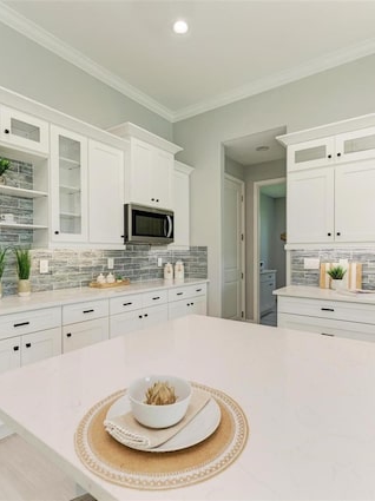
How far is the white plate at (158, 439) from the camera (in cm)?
65.9
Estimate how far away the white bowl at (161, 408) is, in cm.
63.8
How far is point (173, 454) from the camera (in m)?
0.577
